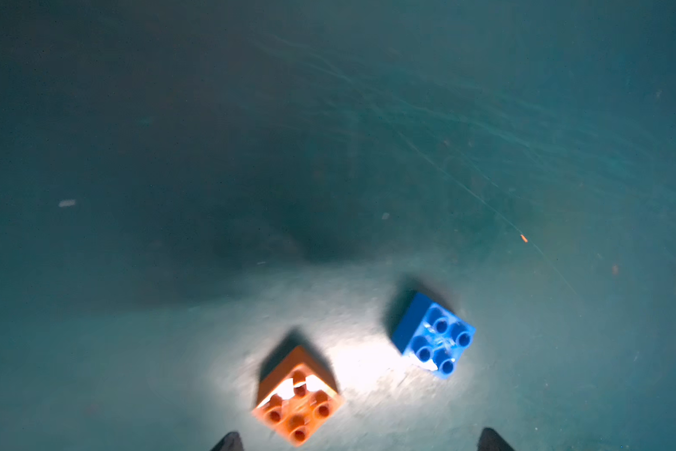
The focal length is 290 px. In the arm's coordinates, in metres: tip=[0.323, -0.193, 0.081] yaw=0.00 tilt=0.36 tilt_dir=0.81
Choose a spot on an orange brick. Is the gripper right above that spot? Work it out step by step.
Orange brick: at (297, 401)
Where the gripper would land: (331, 336)
Offset right in the picture ≈ -0.019 m
Offset up in the picture ≈ -0.020 m
Picture right, in the arm's axes = (cos(yaw), sin(yaw)) = (cos(0.00), sin(0.00)) = (1.000, 0.000)
Picture up, in the arm's axes = (-sin(yaw), cos(yaw)) = (0.000, 1.000)
Move = offset right * picture right + offset up * picture up = -0.019 * (1.000, 0.000) + (-0.020) * (0.000, 1.000) = (-0.019, -0.020) m
Target = tip + move = (0.323, -0.193) + (-0.019, -0.020) = (0.304, -0.213) m
Length of the move = sqrt((-0.019)^2 + (-0.020)^2) = 0.028 m
Lined up (within 0.02 m)? 0.028 >= 0.02, so no
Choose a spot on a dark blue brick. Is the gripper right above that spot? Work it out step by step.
Dark blue brick: at (434, 338)
Where the gripper would land: (331, 336)
Offset right in the picture ≈ 0.052 m
Offset up in the picture ≈ 0.001 m
Picture right, in the arm's axes = (cos(yaw), sin(yaw)) = (cos(0.00), sin(0.00)) = (1.000, 0.000)
Picture up, in the arm's axes = (-sin(yaw), cos(yaw)) = (0.000, 1.000)
Move = offset right * picture right + offset up * picture up = 0.052 * (1.000, 0.000) + 0.001 * (0.000, 1.000) = (0.052, 0.001) m
Target = tip + move = (0.323, -0.193) + (0.052, 0.001) = (0.375, -0.192) m
Length of the move = sqrt(0.052^2 + 0.001^2) = 0.052 m
Lined up (within 0.02 m)? 0.052 >= 0.02, so no
